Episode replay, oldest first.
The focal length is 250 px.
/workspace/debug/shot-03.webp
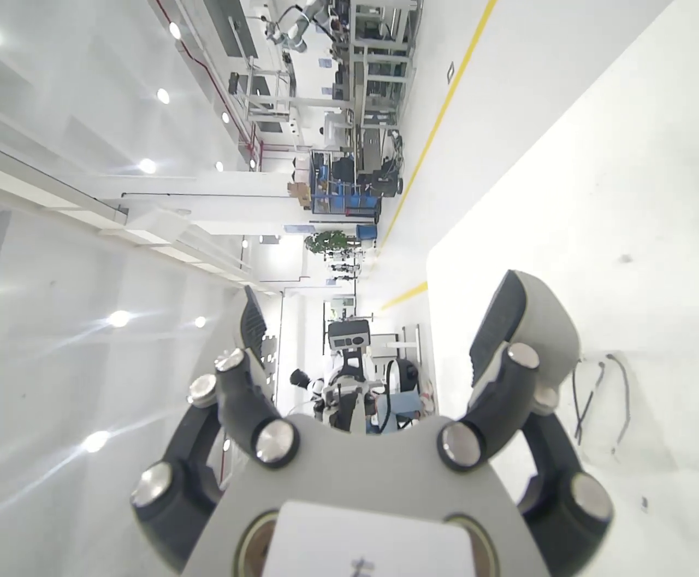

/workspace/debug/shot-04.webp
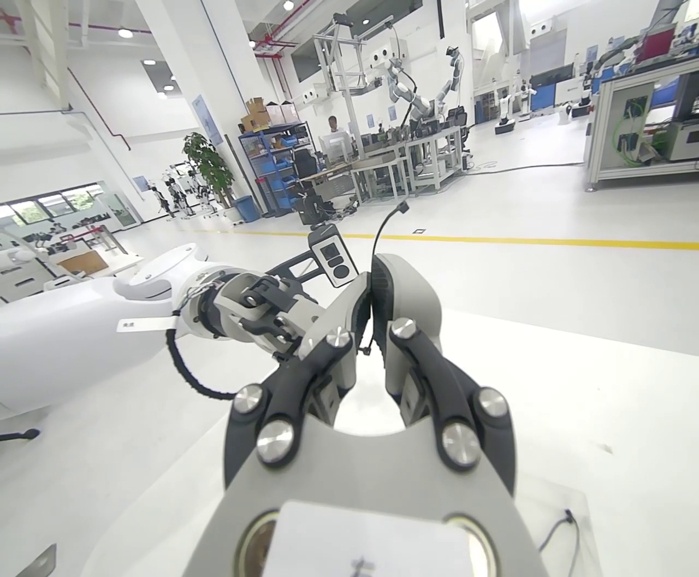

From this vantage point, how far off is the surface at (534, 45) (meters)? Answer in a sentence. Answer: The camera is 4.75 metres from the surface at (534, 45).
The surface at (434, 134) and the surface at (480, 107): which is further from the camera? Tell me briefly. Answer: Looks like the surface at (480, 107).
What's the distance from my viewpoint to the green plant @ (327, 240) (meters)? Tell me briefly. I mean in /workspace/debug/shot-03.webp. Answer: Around 5.90 metres.
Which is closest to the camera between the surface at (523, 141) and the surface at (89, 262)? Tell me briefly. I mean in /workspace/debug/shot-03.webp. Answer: The surface at (523, 141).
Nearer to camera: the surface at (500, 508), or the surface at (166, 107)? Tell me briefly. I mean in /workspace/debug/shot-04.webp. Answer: The surface at (500, 508), it seems.
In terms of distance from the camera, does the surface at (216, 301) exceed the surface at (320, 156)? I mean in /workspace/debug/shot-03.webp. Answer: Yes
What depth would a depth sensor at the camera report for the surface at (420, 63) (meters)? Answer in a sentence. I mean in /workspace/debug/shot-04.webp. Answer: That's 5.08 metres.
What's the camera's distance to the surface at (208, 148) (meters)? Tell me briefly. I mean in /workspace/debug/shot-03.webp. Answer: 5.73 metres from the camera.
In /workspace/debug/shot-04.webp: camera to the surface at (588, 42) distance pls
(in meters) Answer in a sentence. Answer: The surface at (588, 42) sits about 4.29 metres away.
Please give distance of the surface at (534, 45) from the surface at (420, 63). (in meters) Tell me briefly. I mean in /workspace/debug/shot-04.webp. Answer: Best guess: 2.20 metres.
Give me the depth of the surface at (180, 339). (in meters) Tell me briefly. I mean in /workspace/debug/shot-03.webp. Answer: Approximately 5.13 metres.
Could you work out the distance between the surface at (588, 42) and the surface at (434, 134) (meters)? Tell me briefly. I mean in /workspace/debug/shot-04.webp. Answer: About 3.61 metres apart.
